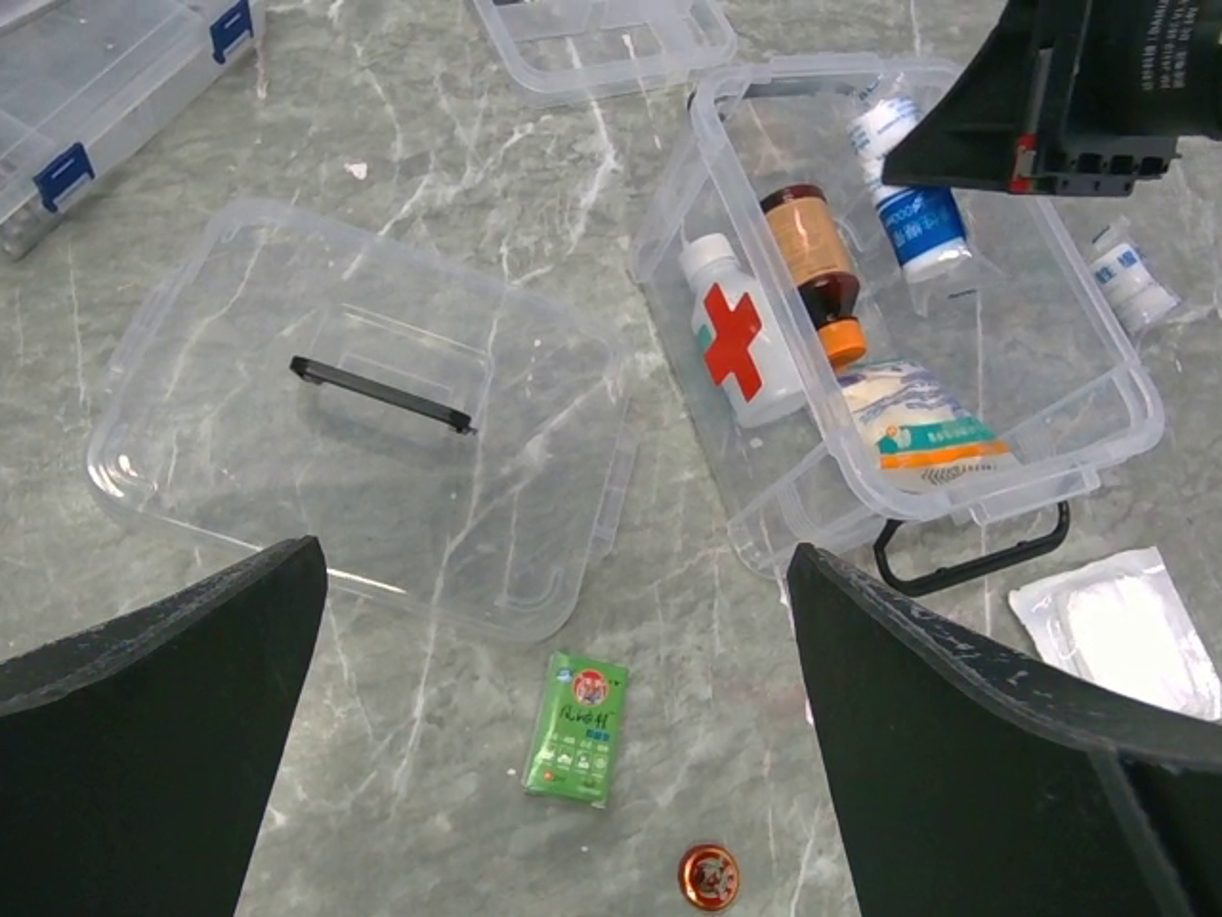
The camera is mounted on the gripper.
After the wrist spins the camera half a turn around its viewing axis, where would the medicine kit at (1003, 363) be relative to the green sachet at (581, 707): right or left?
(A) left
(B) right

(A)

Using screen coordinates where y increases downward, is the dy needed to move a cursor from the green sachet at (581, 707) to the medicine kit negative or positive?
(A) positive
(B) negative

(B)

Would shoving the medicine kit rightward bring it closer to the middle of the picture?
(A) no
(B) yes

(A)

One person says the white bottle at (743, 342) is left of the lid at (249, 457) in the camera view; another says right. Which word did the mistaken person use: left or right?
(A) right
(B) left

(B)

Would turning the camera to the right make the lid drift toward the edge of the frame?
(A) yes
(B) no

(A)

